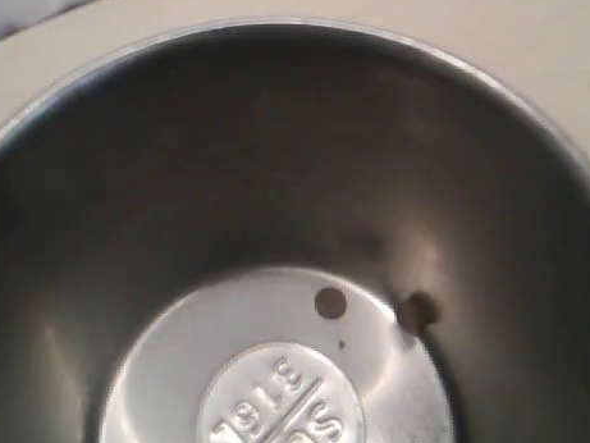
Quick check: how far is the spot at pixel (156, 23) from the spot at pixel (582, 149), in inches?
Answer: 7.9 inches
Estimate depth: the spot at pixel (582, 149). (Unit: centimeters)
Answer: 23.5 centimeters
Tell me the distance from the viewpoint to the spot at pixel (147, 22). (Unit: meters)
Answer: 0.306 meters
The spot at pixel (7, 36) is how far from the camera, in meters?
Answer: 0.305 meters
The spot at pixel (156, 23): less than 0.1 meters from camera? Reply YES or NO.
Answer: NO
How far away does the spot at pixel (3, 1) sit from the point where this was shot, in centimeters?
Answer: 28.6 centimeters
